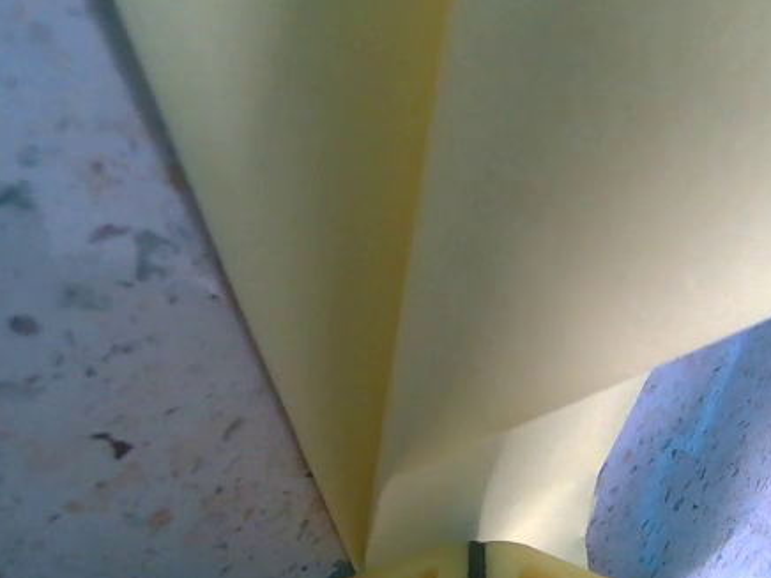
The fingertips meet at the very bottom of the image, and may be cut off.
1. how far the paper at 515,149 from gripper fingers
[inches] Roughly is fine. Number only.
2
